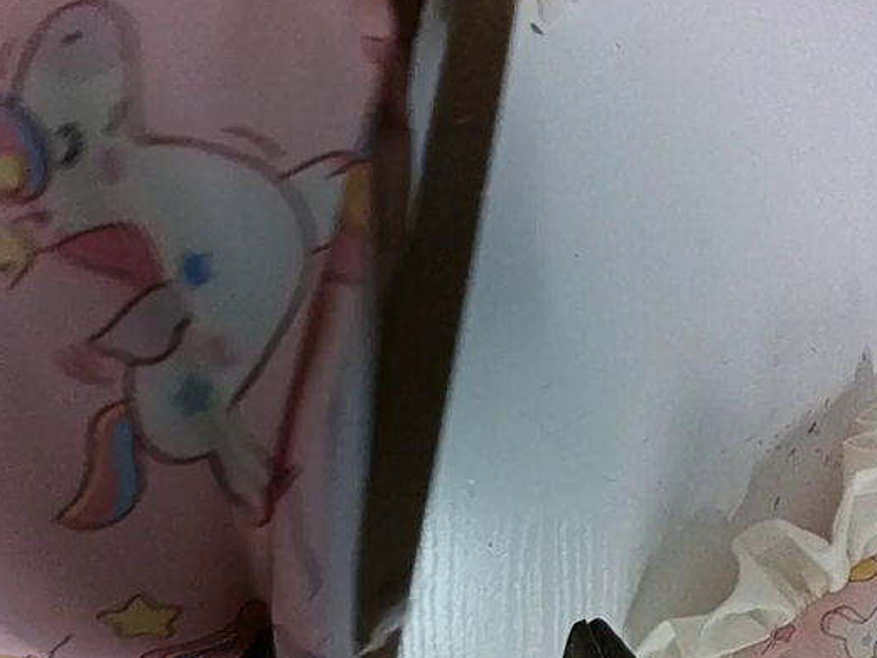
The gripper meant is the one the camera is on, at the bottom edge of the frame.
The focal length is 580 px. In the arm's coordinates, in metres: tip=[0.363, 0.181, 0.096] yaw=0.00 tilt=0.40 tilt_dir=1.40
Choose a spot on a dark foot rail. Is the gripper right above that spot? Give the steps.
Dark foot rail: pixel (439, 289)
Spot straight below the gripper: (417, 491)
Gap right in the image ≈ 0.009 m
Gap up in the image ≈ 0.067 m
Image right, in the arm's axes = (cos(yaw), sin(yaw)) = (cos(0.00), sin(0.00)) = (1.000, 0.000)
Image up, in the arm's axes = (-sin(yaw), cos(yaw)) = (0.000, 1.000)
Move = gap right * image right + gap up * image up = 0.009 * (1.000, 0.000) + 0.067 * (0.000, 1.000) = (0.009, 0.067) m
Target = tip + move = (0.363, 0.181) + (0.009, 0.067) = (0.372, 0.248) m
Length of the move = sqrt(0.009^2 + 0.067^2) = 0.068 m
Lined up (within 0.02 m)? 0.068 >= 0.02, so no
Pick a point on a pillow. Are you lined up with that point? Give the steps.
Pillow: pixel (876, 593)
Spot straight below the gripper: (417, 491)
Gap right in the image ≈ 0.171 m
Gap up in the image ≈ -0.047 m
Image right, in the arm's axes = (cos(yaw), sin(yaw)) = (cos(0.00), sin(0.00)) = (1.000, 0.000)
Image up, in the arm's axes = (-sin(yaw), cos(yaw)) = (0.000, 1.000)
Move = gap right * image right + gap up * image up = 0.171 * (1.000, 0.000) + (-0.047) * (0.000, 1.000) = (0.171, -0.047) m
Target = tip + move = (0.363, 0.181) + (0.171, -0.047) = (0.534, 0.134) m
Length of the move = sqrt(0.171^2 + (-0.047)^2) = 0.177 m
Lined up (within 0.02 m)? 0.177 >= 0.02, so no
